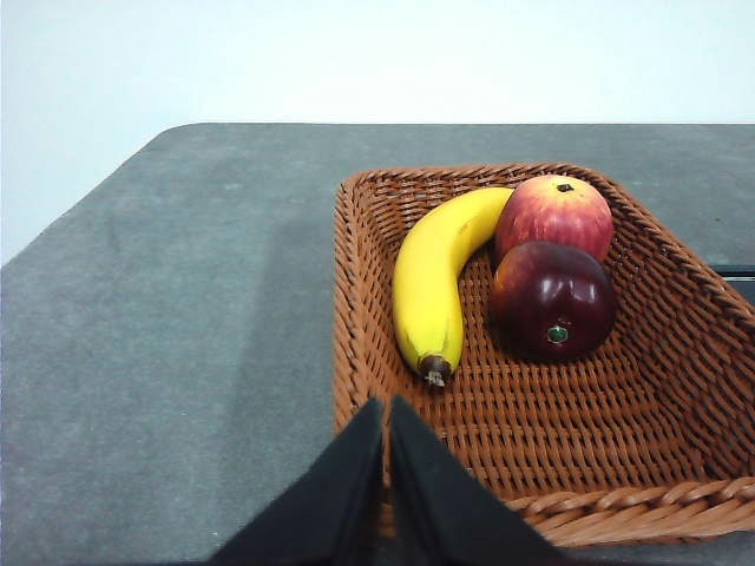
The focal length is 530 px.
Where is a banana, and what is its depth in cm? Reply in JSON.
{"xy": [431, 283], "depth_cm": 29.3}
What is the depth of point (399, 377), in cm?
27.1
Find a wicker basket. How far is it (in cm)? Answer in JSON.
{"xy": [661, 354], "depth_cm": 28.3}
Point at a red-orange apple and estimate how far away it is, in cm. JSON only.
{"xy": [556, 214], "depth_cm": 31.6}
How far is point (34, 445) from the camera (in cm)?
26.2
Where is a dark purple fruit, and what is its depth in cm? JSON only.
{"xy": [552, 302], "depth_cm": 27.0}
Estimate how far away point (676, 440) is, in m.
0.253
